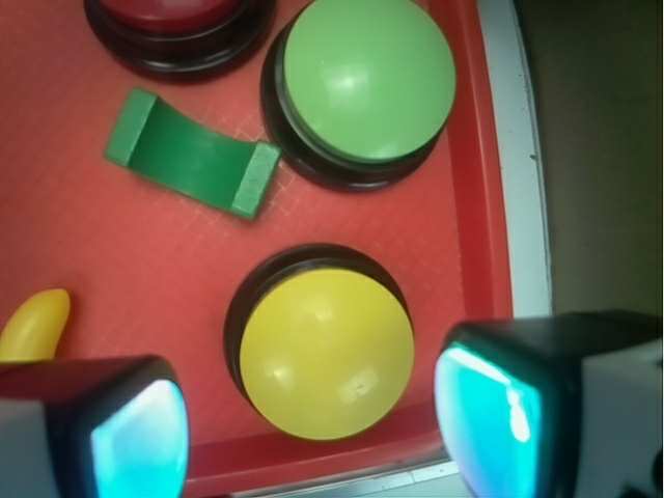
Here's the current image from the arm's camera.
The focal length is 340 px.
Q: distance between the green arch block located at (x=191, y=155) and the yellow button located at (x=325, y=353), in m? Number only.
0.098

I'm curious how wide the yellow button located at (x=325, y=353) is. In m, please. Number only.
0.070

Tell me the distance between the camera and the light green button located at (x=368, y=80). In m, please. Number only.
0.128

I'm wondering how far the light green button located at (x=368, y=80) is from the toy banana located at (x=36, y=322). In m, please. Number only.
0.168

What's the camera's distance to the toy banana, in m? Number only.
0.136

